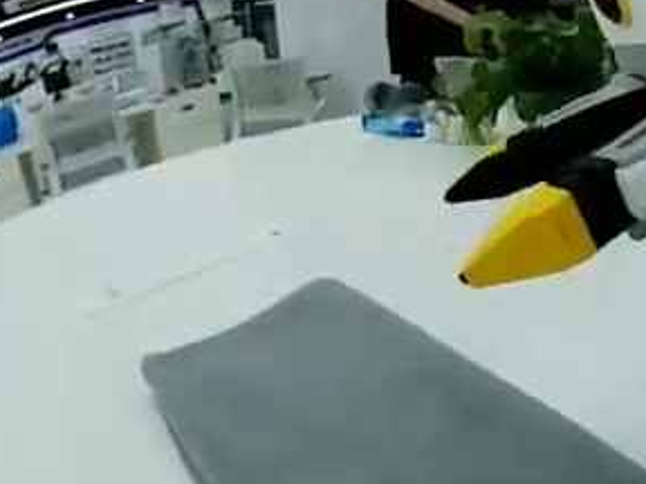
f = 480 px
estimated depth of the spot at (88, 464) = 10.3 inches
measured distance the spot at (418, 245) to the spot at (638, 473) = 13.9 inches
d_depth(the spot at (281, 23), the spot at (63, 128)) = 54.4 inches
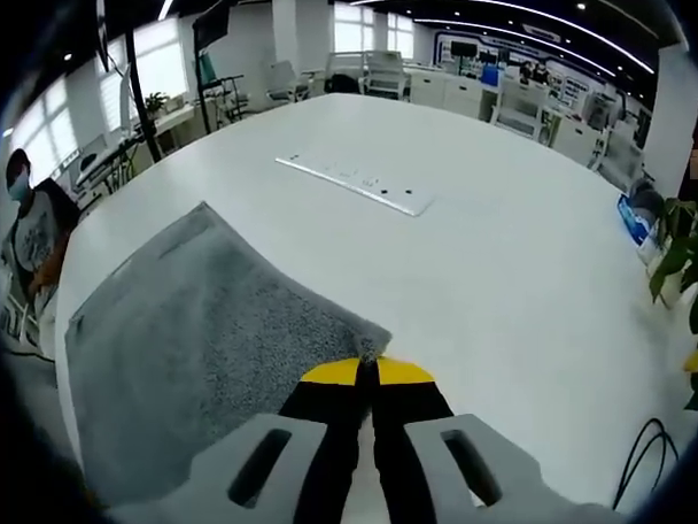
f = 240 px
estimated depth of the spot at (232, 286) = 8.3 inches
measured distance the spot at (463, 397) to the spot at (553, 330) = 4.7 inches
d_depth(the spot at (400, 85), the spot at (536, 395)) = 77.1 inches
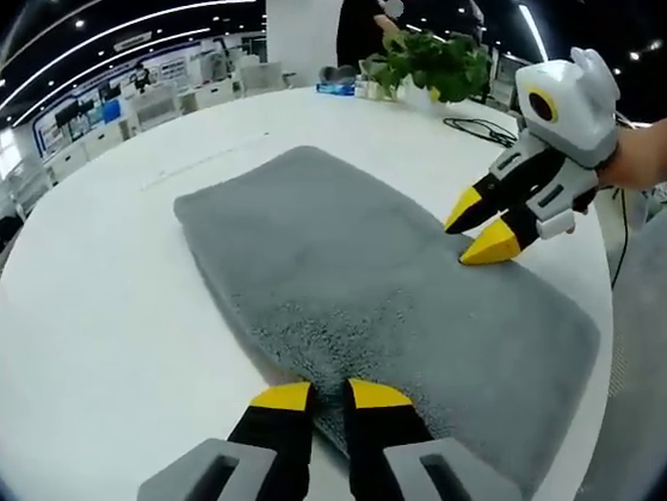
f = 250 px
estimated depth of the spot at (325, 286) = 6.1 inches
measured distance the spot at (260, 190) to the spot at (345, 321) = 6.2 inches
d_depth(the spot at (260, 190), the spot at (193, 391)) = 4.7 inches
